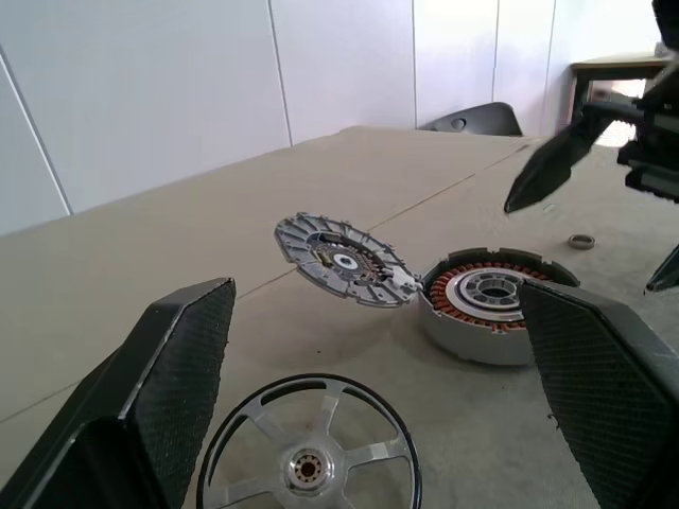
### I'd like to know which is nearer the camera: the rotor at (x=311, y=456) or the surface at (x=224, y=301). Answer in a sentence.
Of the rotor at (x=311, y=456) and the surface at (x=224, y=301), the one in front from the camera's view is the surface at (x=224, y=301).

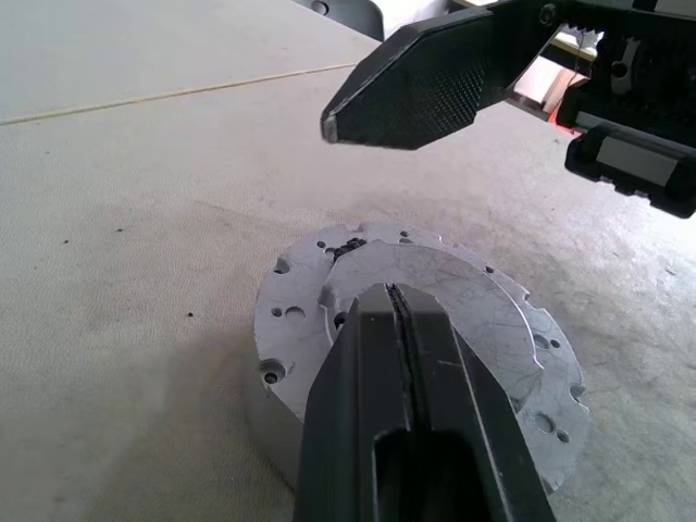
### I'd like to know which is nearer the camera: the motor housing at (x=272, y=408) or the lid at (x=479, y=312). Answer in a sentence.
Of the motor housing at (x=272, y=408) and the lid at (x=479, y=312), the one in front from the camera's view is the motor housing.

